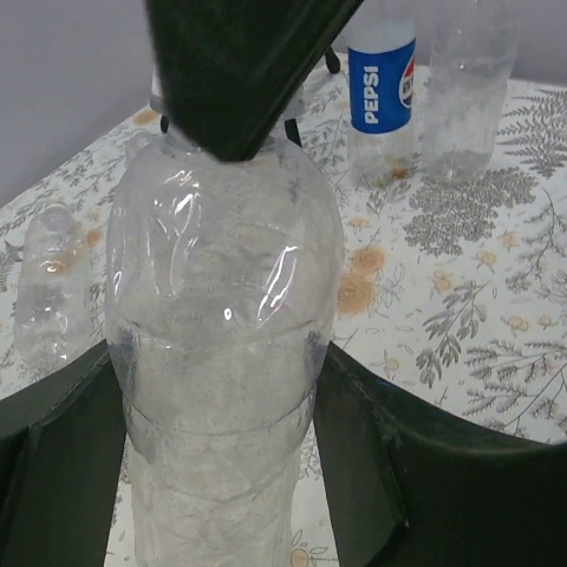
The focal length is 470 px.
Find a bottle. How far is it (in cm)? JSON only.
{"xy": [379, 34], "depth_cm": 36.7}
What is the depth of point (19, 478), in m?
0.066
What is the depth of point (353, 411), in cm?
9.5
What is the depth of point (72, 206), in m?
0.586
